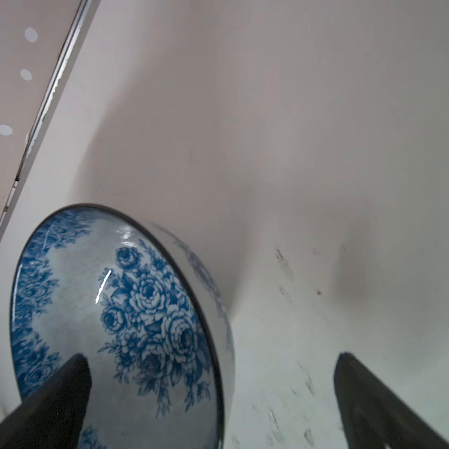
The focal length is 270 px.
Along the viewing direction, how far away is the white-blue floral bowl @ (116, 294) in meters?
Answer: 0.158 meters.
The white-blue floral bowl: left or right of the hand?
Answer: Left.
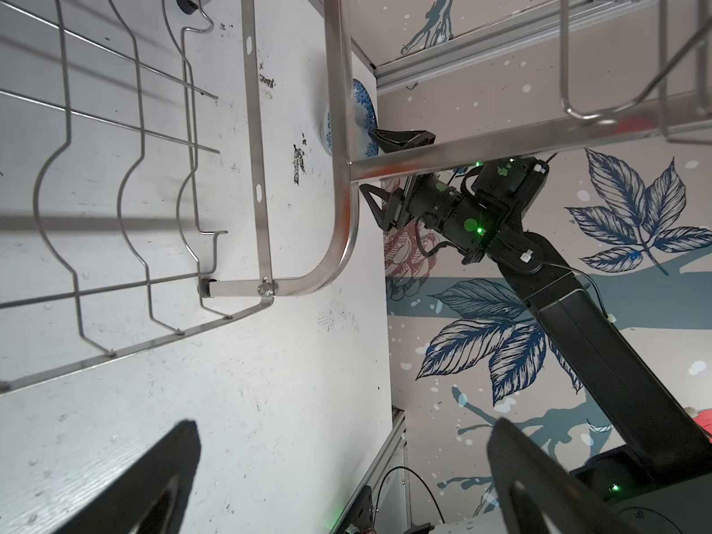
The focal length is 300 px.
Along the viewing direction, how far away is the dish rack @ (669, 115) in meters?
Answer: 0.109 meters.
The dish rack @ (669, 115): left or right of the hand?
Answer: Right.
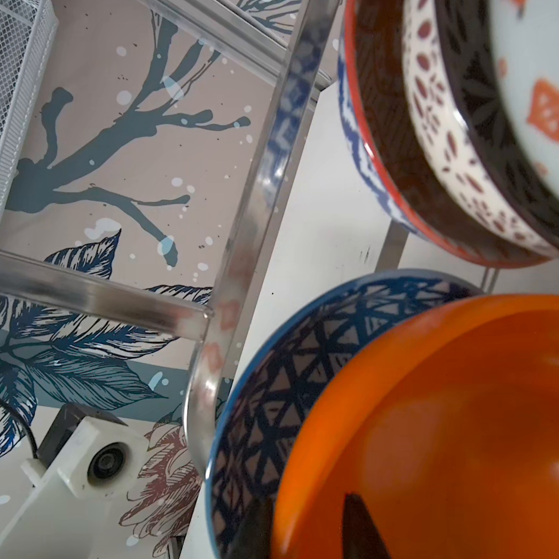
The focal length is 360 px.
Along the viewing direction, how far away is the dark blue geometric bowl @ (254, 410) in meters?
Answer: 0.101 meters.
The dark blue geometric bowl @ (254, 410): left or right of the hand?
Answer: Left.
